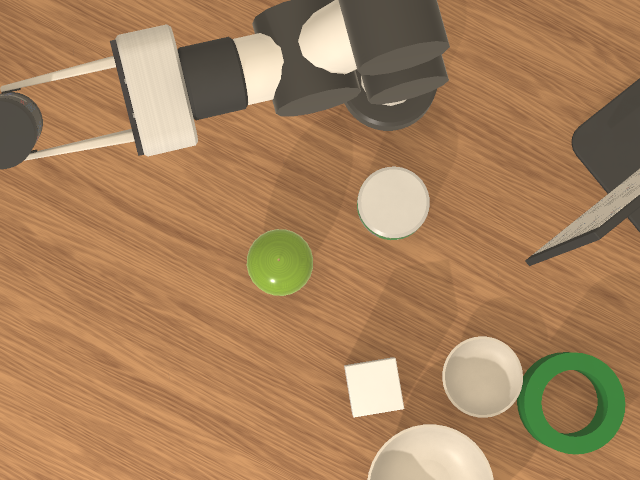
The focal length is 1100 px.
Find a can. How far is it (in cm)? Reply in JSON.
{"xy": [393, 203], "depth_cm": 129.1}
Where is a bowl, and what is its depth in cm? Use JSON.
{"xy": [482, 377], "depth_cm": 130.3}
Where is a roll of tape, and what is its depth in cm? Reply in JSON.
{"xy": [603, 415], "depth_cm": 126.5}
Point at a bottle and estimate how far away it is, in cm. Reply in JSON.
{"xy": [18, 128], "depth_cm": 96.5}
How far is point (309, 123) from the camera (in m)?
1.336
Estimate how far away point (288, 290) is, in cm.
126.5
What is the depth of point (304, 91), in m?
1.072
